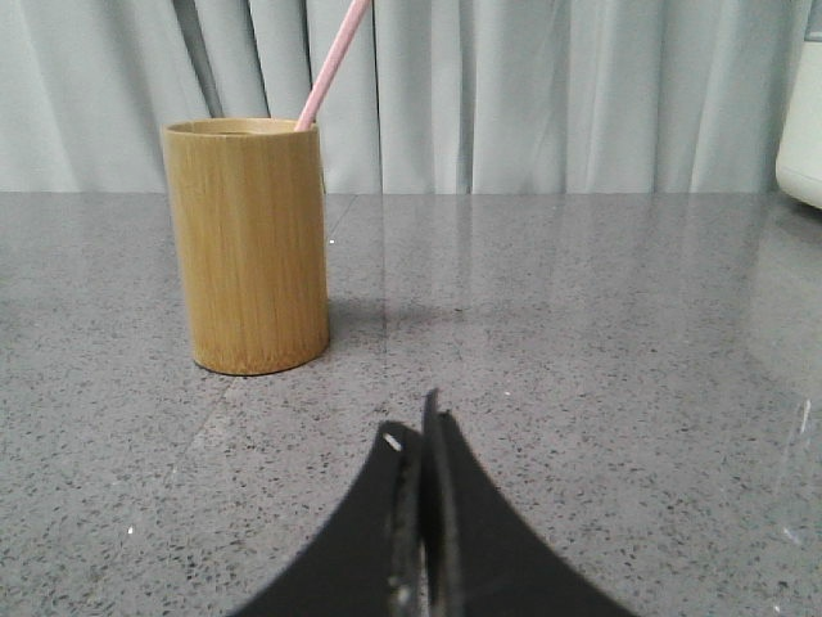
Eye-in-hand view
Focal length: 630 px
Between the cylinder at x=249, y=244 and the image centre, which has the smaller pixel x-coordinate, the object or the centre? the object
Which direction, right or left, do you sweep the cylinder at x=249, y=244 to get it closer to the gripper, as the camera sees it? right
